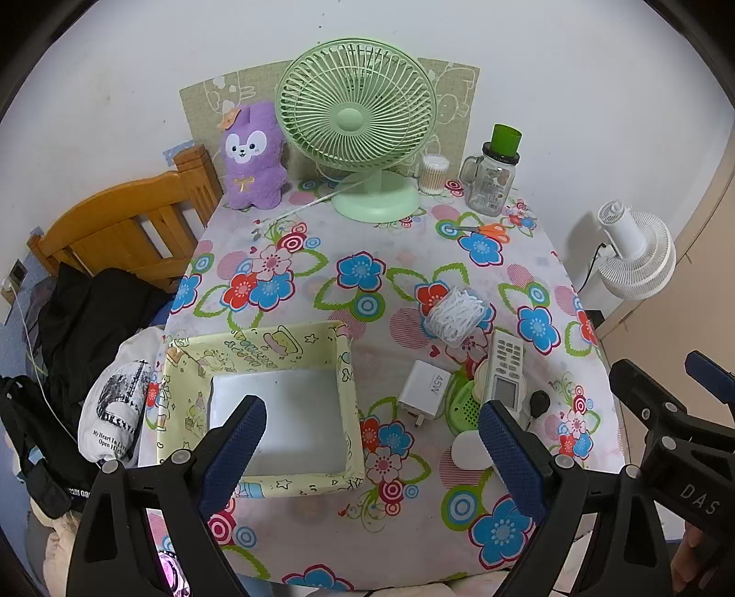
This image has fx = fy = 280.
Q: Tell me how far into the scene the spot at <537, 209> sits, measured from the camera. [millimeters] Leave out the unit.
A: 652
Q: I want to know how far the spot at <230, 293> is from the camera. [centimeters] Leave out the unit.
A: 40.6
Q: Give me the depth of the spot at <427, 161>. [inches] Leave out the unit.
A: 19.3
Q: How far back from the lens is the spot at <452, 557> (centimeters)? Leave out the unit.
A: 22.3
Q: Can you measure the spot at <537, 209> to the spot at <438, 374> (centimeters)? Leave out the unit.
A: 64.1
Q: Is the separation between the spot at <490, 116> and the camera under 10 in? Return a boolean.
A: False
